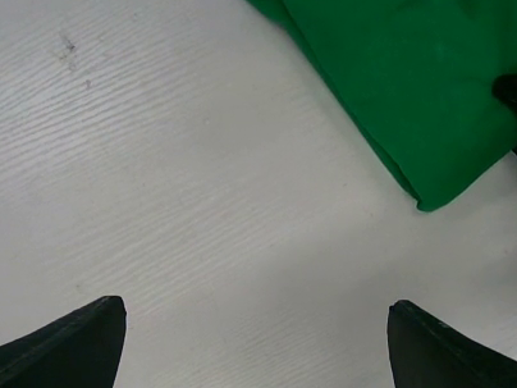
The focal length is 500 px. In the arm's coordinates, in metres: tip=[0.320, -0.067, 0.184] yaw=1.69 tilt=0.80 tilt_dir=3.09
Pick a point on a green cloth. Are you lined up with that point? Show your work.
Green cloth: pixel (408, 23)
Spot straight below the gripper: (217, 254)
Error right in the image: about 0.111 m
Error up in the image: about 0.137 m
Image right, in the arm's axes = (cos(yaw), sin(yaw)) = (cos(1.69), sin(1.69)) = (-0.119, 0.993)
Image up, in the arm's axes = (-sin(yaw), cos(yaw)) = (-0.993, -0.119)
Move = error right * image right + error up * image up = 0.111 * (-0.119, 0.993) + 0.137 * (-0.993, -0.119) = (-0.149, 0.094) m
Target = tip + move = (0.320, -0.067) + (-0.149, 0.094) = (0.171, 0.027) m
Length of the move = sqrt((-0.149)^2 + 0.094^2) = 0.176 m
Lined up (within 0.02 m)? 0.176 >= 0.02, so no
